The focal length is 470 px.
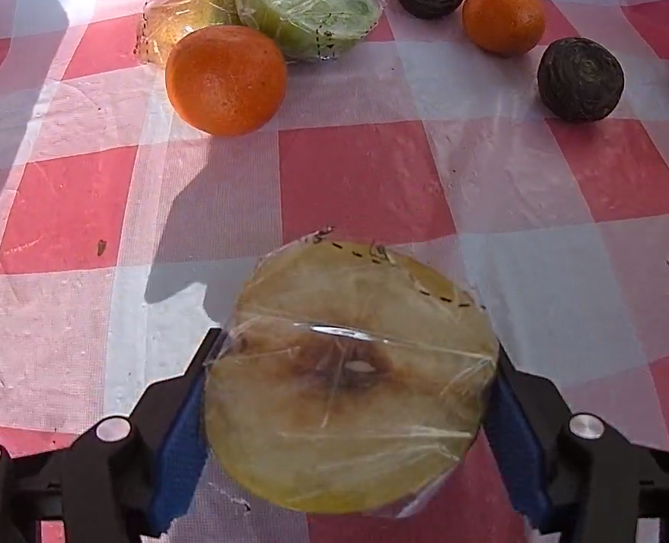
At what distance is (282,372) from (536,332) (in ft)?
0.271

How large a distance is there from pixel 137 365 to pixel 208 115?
87 mm

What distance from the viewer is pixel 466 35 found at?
0.686 ft

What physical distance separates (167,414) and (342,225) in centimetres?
8.8

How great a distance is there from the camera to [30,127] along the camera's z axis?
7.11 inches

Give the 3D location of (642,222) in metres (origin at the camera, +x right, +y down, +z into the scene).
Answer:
(0.121, -0.016, 0.155)

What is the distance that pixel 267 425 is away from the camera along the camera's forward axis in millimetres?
93

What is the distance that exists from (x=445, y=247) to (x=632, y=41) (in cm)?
20.7

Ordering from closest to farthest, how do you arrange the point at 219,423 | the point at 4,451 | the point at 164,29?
the point at 4,451 → the point at 219,423 → the point at 164,29

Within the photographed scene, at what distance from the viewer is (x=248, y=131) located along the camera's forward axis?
16.6 cm

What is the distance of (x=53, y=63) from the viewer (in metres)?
0.204

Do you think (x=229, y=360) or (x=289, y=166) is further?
(x=289, y=166)

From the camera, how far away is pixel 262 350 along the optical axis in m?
0.100

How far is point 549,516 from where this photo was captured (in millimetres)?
65

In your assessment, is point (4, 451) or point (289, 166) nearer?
point (4, 451)

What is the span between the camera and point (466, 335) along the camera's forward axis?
10.1 centimetres

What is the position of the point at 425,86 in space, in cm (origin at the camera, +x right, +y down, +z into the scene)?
(3.9, -7.9, 18.8)

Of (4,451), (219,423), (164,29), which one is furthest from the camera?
(164,29)

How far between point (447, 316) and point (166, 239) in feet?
0.321

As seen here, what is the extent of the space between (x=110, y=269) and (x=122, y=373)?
0.122ft

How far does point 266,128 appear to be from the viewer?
0.576 feet

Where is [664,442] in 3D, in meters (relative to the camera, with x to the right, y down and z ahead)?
(0.103, 0.058, 0.115)

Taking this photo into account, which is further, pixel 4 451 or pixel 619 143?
pixel 619 143
